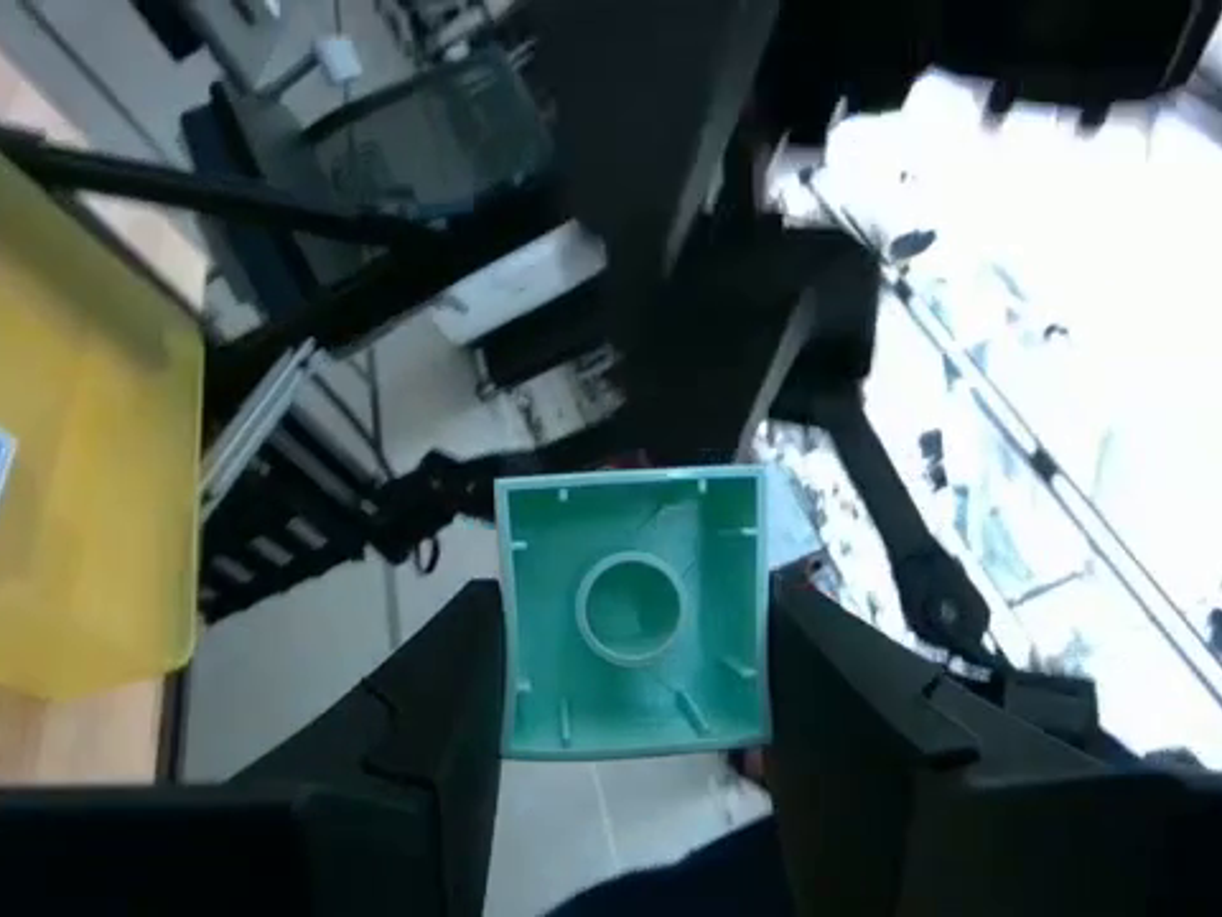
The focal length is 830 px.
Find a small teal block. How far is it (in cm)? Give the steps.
Position in the image: (632, 546)
Endpoints: (508, 617), (765, 609)
Size in the image = sqrt((765 - 508)**2 + (617 - 609)**2) = 257 px
True size ~ 2.9 cm
Depth = focal length * true size / size in the image = 830 * 2.9 / 257 = 9.4 cm
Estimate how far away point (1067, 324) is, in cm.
339.2
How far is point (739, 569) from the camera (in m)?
0.09
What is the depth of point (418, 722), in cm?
6.7
